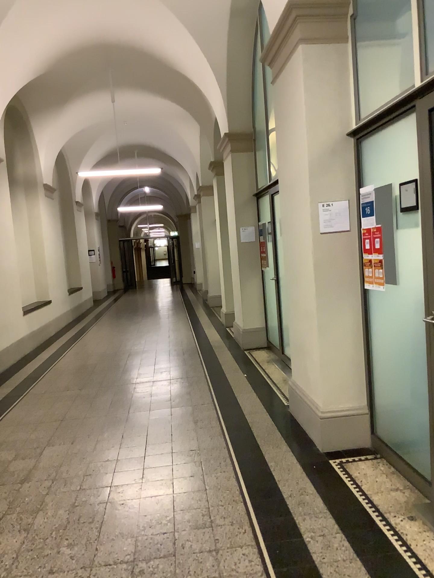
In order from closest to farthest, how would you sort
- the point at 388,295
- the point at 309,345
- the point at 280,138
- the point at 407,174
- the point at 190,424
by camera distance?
the point at 407,174 < the point at 388,295 < the point at 309,345 < the point at 280,138 < the point at 190,424

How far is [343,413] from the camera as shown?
11.1ft

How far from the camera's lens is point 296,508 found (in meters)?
2.64

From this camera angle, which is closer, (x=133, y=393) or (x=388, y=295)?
(x=388, y=295)

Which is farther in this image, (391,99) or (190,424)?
(190,424)

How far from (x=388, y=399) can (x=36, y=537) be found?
7.99 ft

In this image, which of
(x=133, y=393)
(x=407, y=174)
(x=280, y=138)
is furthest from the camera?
(x=133, y=393)

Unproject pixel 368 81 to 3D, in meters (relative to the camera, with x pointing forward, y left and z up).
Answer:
(3.29, -1.04, 1.38)

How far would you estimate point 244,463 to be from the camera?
10.6 ft

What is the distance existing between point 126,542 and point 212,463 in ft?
3.05

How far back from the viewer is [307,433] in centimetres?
359

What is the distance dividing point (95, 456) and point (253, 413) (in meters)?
1.37

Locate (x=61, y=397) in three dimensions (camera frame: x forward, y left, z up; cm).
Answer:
(495, 160, -118)

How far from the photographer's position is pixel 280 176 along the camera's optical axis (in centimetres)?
378

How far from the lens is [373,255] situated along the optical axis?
3227mm

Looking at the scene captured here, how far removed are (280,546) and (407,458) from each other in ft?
3.90

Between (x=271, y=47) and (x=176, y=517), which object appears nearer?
(x=176, y=517)

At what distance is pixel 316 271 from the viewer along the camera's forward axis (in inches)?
130

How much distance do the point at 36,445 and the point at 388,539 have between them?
2.73 m

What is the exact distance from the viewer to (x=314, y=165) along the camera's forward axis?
327 centimetres

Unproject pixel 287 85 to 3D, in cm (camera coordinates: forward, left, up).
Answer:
(338, -50, 139)

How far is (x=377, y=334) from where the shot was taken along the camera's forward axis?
341cm

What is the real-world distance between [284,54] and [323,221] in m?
1.18
